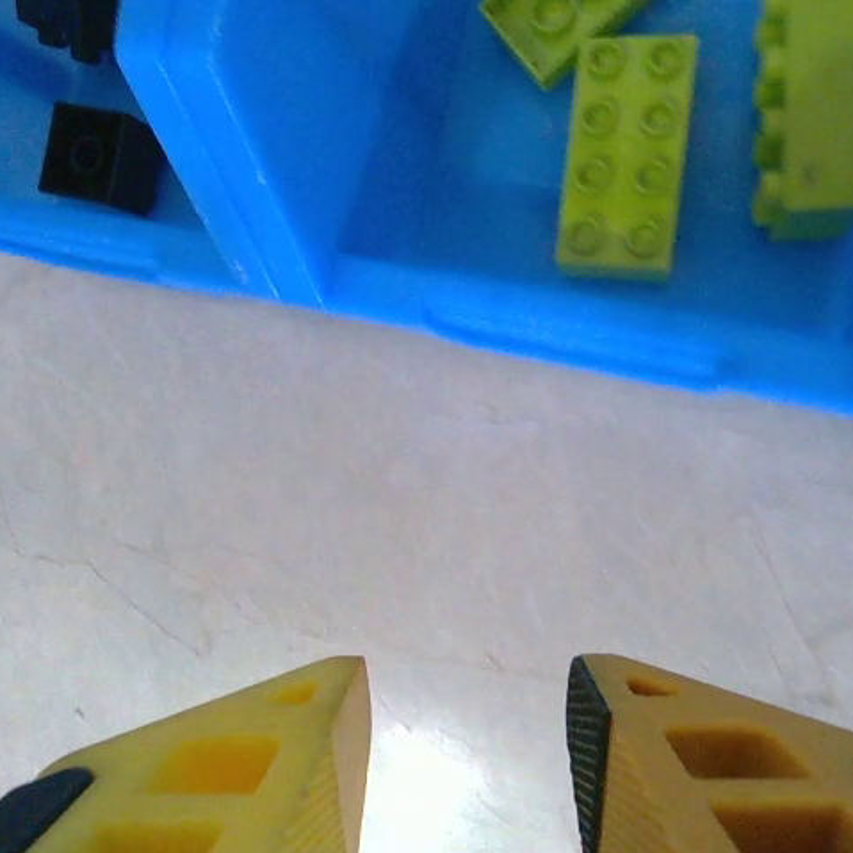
Given a maximum jaw aperture of 5 cm, is the green lego located at 634,88 narrow enough to be grasped between the jaws?
yes

The lime-green brick located at 816,45 is fixed in place; which horizontal direction should the green lego located at 634,88 be shifted to reach it?
right

